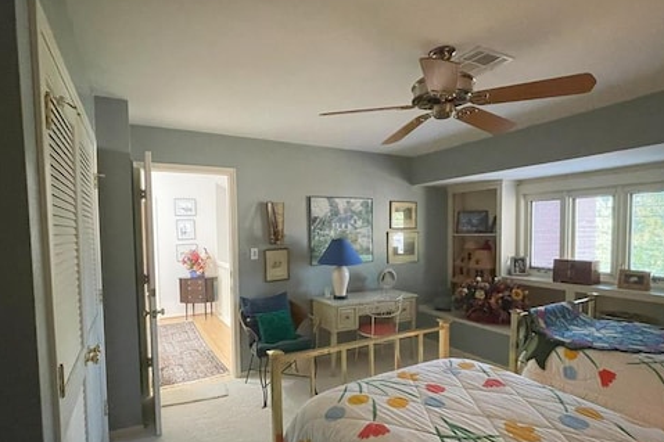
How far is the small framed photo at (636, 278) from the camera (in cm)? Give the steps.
Edges: (617, 278), (651, 281)
Physical span ≈ 30.4 cm
Span in the image = √((651 - 617)² + (281 - 278)²) = 34 px
Focal length ≈ 370 px
Depth = focal length × physical span / span in the image = 370 × 30.4 / 34 = 330.8 cm
